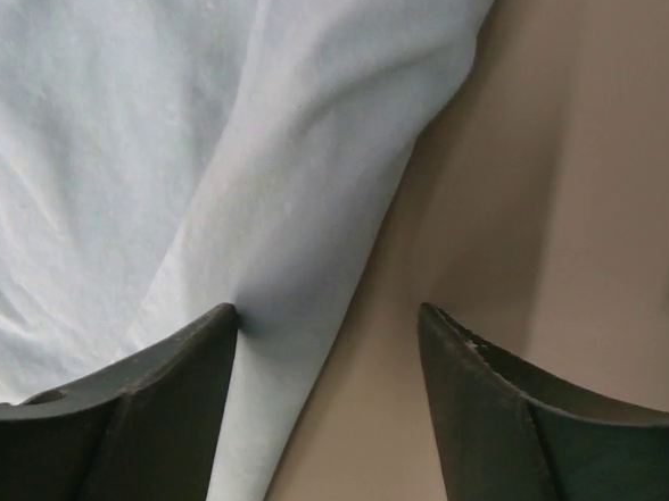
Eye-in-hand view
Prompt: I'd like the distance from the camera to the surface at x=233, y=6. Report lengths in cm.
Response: about 13.8 cm

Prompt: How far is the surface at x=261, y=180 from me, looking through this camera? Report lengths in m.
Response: about 0.130 m

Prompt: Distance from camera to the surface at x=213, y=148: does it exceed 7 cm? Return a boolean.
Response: true

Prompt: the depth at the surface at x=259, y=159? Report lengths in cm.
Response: about 12.8 cm

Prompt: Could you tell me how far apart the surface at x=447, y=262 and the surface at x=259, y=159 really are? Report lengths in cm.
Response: about 6.6 cm

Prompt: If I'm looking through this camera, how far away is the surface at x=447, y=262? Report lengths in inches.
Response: about 5.6 in

